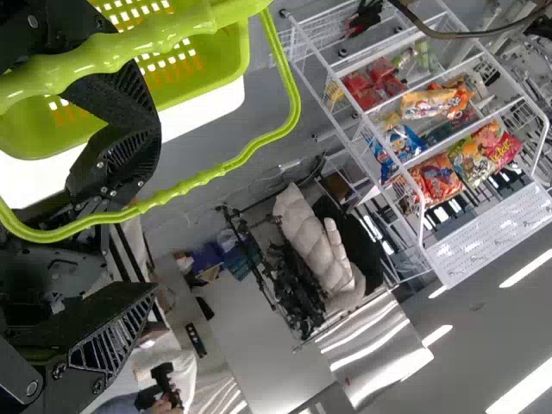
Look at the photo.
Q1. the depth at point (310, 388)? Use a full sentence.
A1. Point (310, 388) appears at a camera distance of 4.51 m.

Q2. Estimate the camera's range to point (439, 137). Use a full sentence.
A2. From the look of it, point (439, 137) is 1.90 m from the camera.

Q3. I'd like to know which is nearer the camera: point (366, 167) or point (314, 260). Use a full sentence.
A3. Of point (366, 167) and point (314, 260), the lower depth value goes to point (366, 167).

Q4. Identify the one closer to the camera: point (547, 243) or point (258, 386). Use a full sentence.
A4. Weighing point (547, 243) against point (258, 386) for camera distance, the nearer is point (258, 386).

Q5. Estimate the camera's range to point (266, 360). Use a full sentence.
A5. From where the picture was taken, point (266, 360) is about 4.66 m away.

